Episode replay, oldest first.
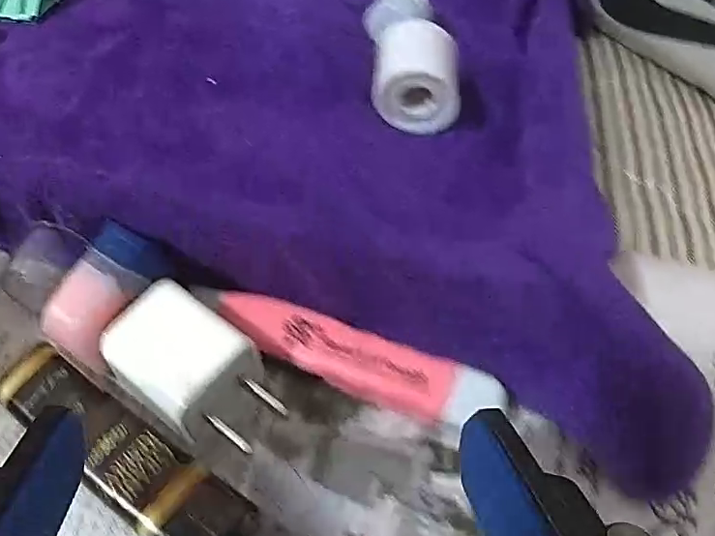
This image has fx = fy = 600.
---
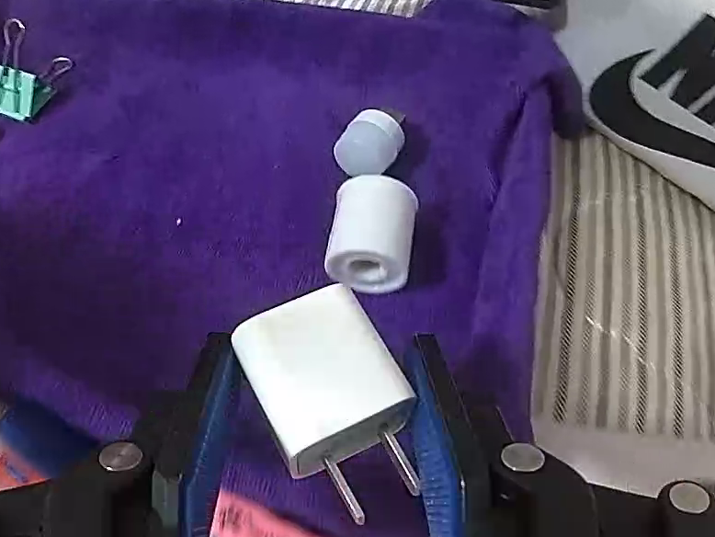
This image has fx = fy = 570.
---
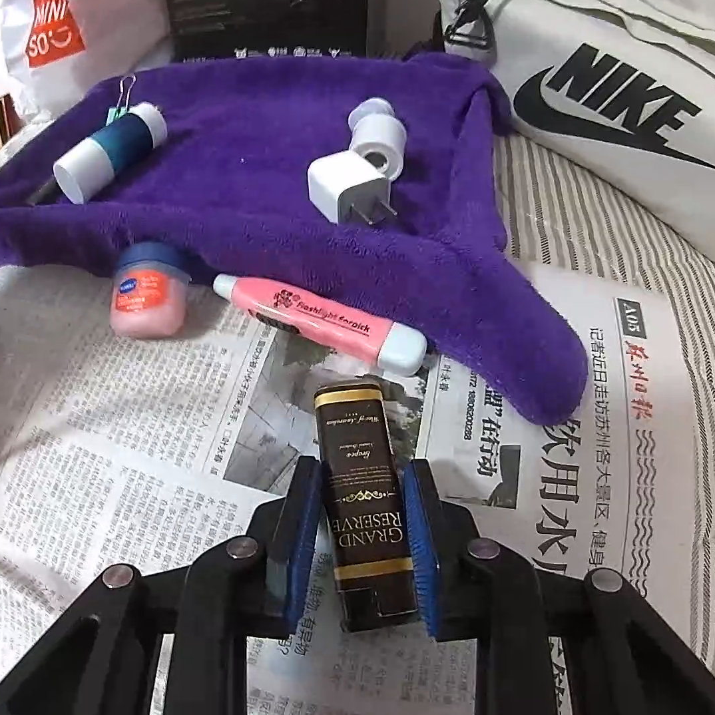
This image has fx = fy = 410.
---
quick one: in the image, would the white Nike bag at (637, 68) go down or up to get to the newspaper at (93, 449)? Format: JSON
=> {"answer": "down"}
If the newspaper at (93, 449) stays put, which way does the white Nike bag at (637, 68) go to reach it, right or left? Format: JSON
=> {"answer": "left"}
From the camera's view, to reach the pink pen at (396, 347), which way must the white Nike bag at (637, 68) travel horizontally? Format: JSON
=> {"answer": "left"}
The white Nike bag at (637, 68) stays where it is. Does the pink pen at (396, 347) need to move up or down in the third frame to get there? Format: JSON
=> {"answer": "up"}
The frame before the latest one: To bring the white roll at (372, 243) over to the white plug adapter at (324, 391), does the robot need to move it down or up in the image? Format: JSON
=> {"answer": "down"}
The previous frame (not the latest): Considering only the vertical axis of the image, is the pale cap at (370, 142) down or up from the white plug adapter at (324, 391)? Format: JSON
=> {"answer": "up"}
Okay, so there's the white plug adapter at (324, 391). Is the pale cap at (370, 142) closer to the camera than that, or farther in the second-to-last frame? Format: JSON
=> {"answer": "farther"}
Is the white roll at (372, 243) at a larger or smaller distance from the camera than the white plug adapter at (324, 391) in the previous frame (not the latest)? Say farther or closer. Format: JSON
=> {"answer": "farther"}
